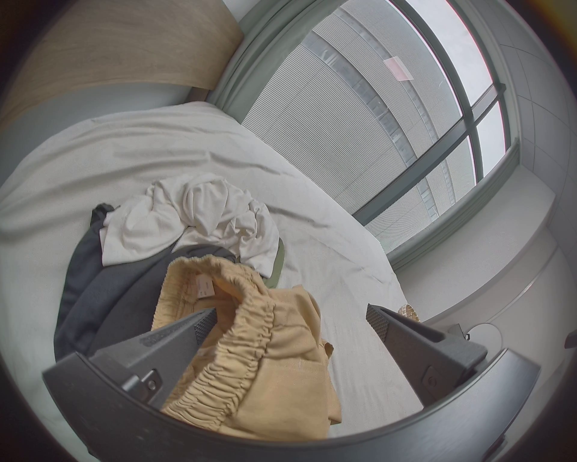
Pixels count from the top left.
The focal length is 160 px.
The camera sees pixel [338, 223] at a depth of 0.830 m.
The straight-line distance between pixel [242, 230] and pixel [392, 207] is 1.567 m.
In camera coordinates, pixel [392, 207] has a depth of 1.347 m.
